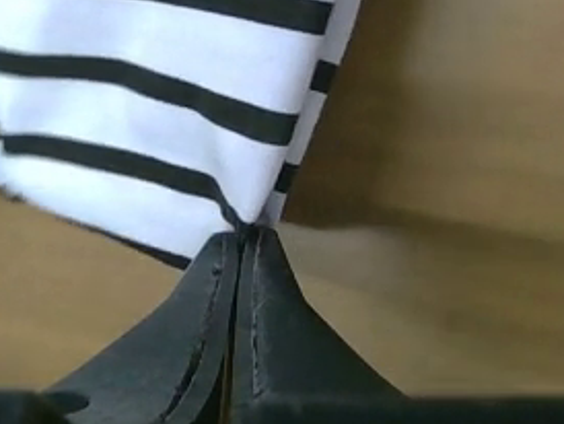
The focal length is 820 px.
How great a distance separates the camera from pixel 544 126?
153mm

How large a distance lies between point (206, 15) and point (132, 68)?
0.023m

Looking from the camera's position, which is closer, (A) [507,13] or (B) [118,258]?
(A) [507,13]

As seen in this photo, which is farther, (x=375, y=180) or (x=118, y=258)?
(x=118, y=258)

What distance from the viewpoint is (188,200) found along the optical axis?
169 mm

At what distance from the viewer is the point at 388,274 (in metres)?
0.175

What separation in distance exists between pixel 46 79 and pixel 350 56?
0.071m

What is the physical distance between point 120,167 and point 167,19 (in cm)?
3.5

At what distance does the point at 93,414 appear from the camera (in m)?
0.070

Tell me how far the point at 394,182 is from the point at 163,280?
0.065m

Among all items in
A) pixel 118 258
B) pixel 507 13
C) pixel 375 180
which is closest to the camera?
pixel 507 13

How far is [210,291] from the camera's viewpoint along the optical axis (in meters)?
0.111

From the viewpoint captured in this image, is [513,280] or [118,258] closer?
[513,280]

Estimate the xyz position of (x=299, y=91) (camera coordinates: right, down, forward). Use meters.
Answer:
(0.003, -0.022, 0.148)

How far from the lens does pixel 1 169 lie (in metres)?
0.198

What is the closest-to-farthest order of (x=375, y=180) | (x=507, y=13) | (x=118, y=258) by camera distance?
(x=507, y=13), (x=375, y=180), (x=118, y=258)

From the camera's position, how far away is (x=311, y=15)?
14.5cm

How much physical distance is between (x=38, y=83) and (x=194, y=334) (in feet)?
0.359

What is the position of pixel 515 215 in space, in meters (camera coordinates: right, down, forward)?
(0.046, 0.000, 0.160)

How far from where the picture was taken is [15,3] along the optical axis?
0.601 feet

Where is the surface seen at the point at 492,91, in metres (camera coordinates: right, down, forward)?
(0.040, -0.023, 0.154)

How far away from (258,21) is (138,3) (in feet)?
0.100

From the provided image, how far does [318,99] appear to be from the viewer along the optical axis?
156 mm
